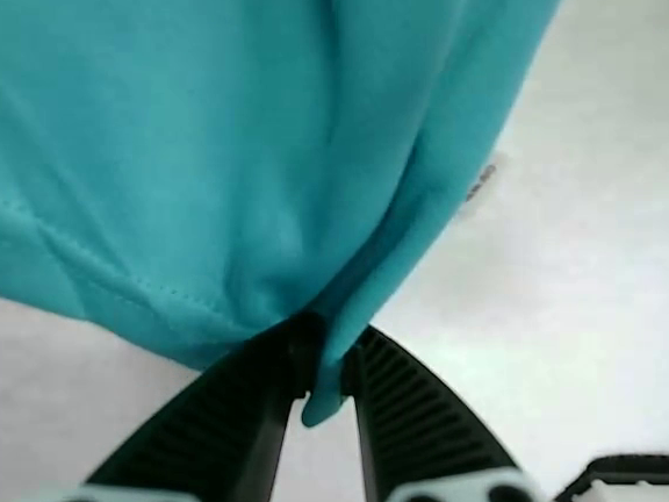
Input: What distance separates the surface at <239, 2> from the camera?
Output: 10.7 centimetres
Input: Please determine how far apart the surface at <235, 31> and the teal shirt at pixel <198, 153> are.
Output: 2.7 centimetres
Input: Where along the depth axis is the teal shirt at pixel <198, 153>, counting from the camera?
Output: 11.9 centimetres
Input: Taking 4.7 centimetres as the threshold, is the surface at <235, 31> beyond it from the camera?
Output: yep
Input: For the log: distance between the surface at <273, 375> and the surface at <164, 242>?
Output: 4.3 centimetres
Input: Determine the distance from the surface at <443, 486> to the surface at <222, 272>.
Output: 7.6 centimetres
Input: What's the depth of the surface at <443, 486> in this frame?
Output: 7.6 centimetres
